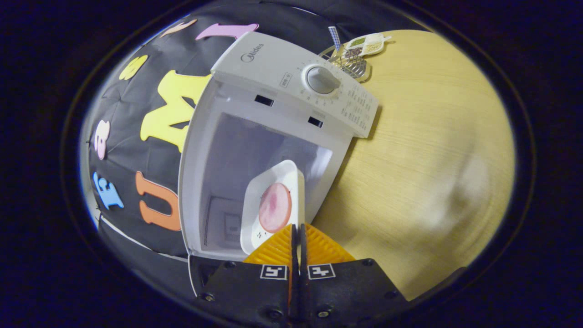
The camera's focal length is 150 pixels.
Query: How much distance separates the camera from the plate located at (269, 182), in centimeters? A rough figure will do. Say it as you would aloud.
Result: twenty-one centimetres
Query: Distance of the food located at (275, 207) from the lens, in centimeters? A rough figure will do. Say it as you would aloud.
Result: eighteen centimetres
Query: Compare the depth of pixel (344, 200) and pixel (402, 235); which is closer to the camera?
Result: pixel (402, 235)
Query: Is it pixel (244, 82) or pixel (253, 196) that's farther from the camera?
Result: pixel (253, 196)
